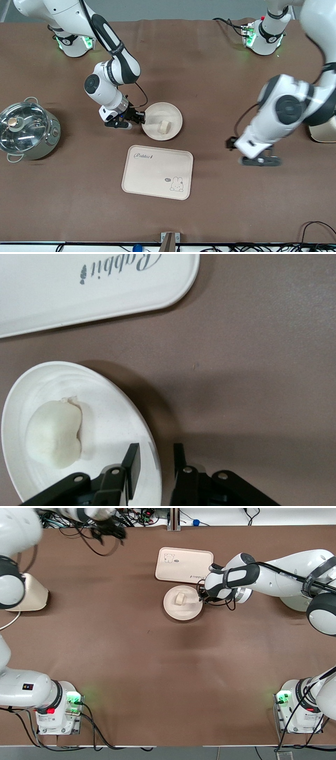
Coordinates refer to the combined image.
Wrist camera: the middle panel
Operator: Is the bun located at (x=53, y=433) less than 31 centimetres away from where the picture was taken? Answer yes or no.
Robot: yes
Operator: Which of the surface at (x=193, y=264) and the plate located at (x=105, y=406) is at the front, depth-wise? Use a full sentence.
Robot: Looking at the surface at (x=193, y=264) and the plate located at (x=105, y=406), the camera sits closer to the surface at (x=193, y=264).
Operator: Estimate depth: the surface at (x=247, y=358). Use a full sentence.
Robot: Along the camera's viewing axis, the surface at (x=247, y=358) is 14.9 centimetres out.
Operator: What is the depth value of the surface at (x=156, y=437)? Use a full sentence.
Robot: The surface at (x=156, y=437) appears at a camera distance of 18.5 centimetres.
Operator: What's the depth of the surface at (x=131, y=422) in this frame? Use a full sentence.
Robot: The distance between the lens and the surface at (x=131, y=422) is 18.4 centimetres.
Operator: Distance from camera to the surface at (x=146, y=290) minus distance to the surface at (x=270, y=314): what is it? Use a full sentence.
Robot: How much farther the surface at (x=146, y=290) is than the surface at (x=270, y=314) from the camera: 2.6 centimetres.
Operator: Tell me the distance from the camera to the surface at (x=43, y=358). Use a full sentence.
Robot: The image puts the surface at (x=43, y=358) at a depth of 22.4 centimetres.
